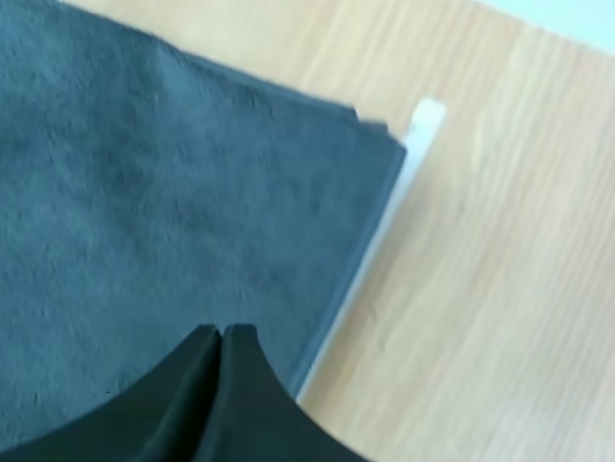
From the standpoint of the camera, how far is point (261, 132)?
0.738ft

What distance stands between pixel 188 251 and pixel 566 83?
7.14 inches

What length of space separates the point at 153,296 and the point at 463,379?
5.03 inches

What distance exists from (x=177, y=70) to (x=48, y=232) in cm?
9.3

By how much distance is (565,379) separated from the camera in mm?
202

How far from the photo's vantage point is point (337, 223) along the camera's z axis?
216mm

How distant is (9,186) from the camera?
22.0 cm

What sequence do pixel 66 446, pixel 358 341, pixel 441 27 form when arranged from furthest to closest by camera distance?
pixel 441 27 → pixel 358 341 → pixel 66 446

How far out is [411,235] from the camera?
0.705 ft

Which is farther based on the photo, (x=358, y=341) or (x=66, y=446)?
(x=358, y=341)

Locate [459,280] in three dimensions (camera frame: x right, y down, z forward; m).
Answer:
(0.061, 0.020, 0.211)

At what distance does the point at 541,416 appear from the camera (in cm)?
20.0

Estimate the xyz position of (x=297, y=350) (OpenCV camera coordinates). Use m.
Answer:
(-0.004, 0.047, 0.205)

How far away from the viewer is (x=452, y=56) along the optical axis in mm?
232

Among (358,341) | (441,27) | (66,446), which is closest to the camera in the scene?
(66,446)

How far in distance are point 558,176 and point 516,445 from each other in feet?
0.359

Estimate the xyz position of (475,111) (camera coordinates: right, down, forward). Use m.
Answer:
(0.074, -0.053, 0.226)

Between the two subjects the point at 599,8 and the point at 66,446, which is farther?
the point at 599,8

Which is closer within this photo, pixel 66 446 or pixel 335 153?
pixel 66 446

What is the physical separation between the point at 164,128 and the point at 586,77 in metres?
0.190

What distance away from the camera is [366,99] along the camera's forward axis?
0.228 meters

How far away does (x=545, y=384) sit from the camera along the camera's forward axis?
0.662 ft
